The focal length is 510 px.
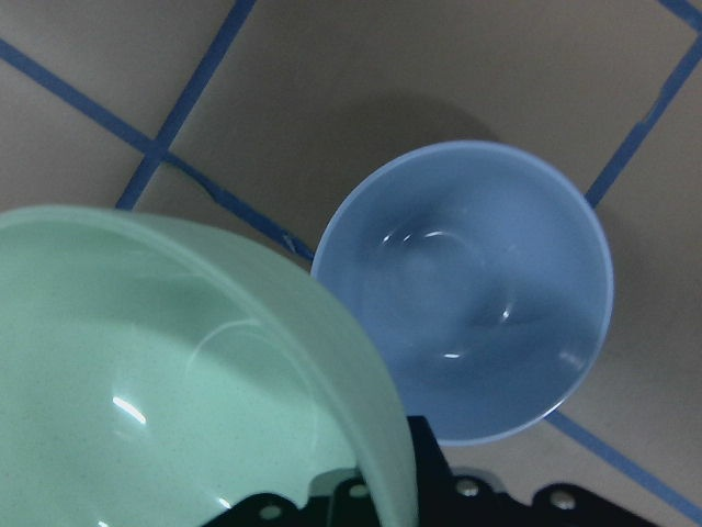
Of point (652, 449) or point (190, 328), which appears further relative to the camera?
point (652, 449)

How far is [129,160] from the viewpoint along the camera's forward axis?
1.008ft

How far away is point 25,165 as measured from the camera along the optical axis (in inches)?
12.09

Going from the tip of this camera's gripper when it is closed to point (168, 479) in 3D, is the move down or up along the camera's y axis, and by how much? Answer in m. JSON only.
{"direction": "down", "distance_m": 0.022}

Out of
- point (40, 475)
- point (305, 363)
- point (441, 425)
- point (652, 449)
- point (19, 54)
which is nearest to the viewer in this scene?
point (305, 363)

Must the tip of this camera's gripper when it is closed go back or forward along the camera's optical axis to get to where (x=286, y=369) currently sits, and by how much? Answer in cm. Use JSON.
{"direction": "forward", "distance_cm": 2.2}

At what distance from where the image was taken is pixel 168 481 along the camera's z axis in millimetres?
189

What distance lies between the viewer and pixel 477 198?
0.932 ft

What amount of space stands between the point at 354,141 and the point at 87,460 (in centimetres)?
21.4

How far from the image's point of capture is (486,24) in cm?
29.8

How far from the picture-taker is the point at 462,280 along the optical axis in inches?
12.27

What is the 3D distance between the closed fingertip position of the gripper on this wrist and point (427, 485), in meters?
0.042

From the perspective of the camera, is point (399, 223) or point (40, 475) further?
point (399, 223)

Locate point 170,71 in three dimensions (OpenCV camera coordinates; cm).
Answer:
(-11.0, -11.3, 30.0)

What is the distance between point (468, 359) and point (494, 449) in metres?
0.075

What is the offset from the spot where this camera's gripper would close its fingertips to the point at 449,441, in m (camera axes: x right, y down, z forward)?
(0.037, 0.034, 0.103)

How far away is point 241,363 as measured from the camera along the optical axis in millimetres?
187

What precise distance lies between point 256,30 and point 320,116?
0.062 metres

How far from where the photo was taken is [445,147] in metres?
0.236

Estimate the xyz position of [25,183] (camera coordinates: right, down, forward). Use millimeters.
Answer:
(-201, -48, 309)

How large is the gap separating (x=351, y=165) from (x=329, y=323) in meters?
0.177

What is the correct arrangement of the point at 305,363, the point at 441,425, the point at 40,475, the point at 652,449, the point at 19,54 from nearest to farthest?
the point at 305,363
the point at 40,475
the point at 441,425
the point at 19,54
the point at 652,449

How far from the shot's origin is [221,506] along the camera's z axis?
192mm

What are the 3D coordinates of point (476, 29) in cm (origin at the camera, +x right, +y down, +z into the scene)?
(7.1, -13.7, 29.8)

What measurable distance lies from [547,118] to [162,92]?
0.231 m

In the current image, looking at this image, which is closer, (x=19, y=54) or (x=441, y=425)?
(x=441, y=425)

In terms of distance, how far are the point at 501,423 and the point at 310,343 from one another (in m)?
0.175
